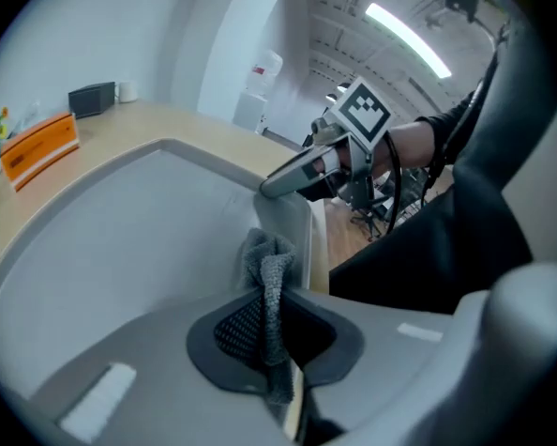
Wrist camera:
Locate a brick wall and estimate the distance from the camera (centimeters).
Not in view
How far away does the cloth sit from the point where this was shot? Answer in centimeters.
11.2 cm
